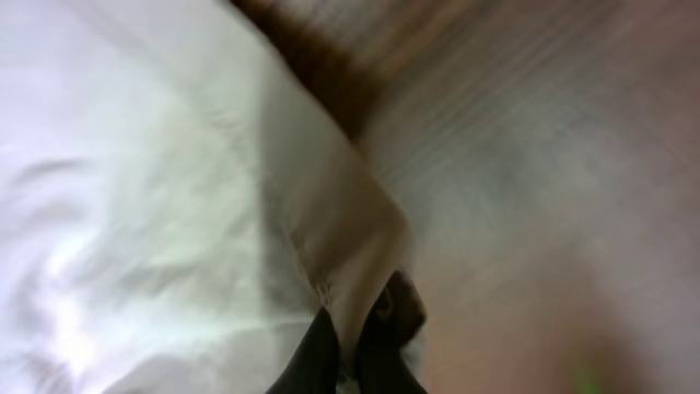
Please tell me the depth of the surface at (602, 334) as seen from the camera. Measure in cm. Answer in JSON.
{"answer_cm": 17.5}

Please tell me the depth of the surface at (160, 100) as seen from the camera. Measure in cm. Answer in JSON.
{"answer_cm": 10.8}

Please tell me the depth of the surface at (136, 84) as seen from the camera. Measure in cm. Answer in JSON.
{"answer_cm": 10.9}

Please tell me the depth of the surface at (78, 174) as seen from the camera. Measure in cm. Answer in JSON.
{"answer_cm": 12.1}

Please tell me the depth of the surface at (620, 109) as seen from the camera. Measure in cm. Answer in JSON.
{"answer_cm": 11.1}

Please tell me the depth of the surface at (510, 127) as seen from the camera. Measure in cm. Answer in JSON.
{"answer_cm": 11.9}

